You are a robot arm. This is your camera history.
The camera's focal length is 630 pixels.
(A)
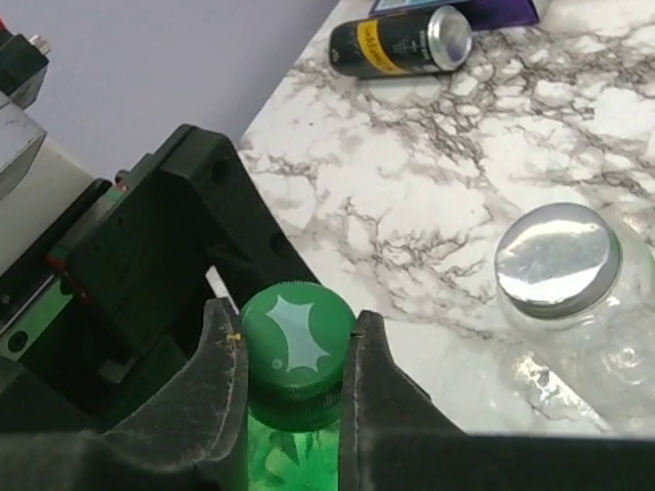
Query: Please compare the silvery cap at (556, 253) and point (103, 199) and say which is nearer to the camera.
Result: point (103, 199)
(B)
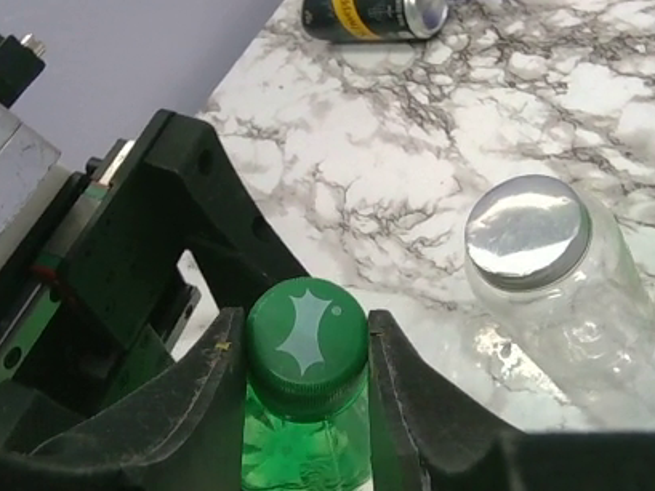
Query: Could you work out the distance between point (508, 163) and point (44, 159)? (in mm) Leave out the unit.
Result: 385
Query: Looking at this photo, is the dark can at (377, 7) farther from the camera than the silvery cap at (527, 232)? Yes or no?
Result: yes
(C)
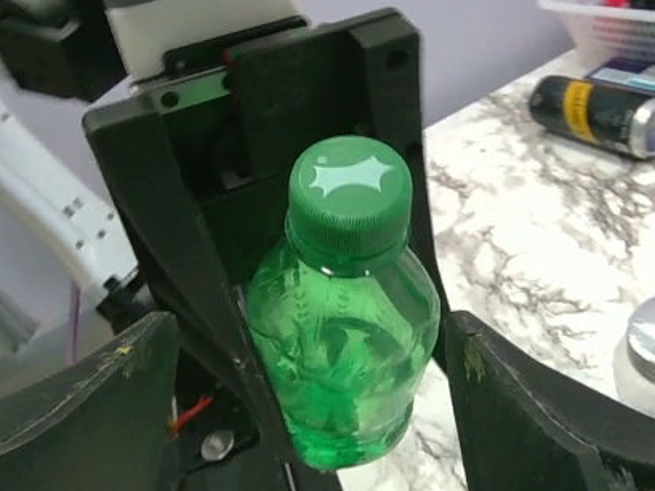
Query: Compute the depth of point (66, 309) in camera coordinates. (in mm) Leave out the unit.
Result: 822
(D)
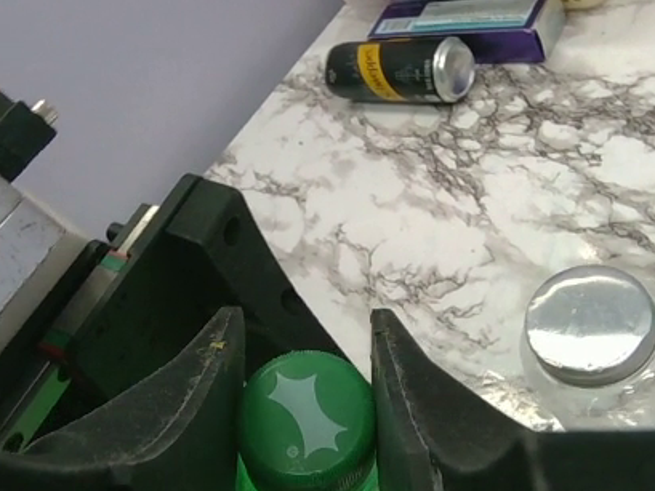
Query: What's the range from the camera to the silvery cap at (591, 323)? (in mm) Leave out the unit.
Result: 259
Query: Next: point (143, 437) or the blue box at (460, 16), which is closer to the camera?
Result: point (143, 437)
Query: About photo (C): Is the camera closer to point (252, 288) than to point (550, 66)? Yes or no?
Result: yes
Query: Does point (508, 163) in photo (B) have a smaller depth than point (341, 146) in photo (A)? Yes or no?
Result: yes
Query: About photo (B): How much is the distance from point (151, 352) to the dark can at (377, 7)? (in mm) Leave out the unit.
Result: 437
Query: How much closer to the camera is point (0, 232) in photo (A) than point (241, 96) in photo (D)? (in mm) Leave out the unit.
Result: 616
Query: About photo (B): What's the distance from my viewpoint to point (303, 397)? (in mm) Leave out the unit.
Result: 131
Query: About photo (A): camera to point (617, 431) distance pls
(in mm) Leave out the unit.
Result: 341
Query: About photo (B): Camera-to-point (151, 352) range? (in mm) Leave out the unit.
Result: 210
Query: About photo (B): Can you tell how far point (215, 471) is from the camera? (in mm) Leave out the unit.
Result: 91
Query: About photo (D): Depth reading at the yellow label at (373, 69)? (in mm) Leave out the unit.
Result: 583
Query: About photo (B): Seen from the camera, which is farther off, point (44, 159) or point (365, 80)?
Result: point (365, 80)
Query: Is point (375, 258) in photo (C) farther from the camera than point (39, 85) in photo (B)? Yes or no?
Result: no
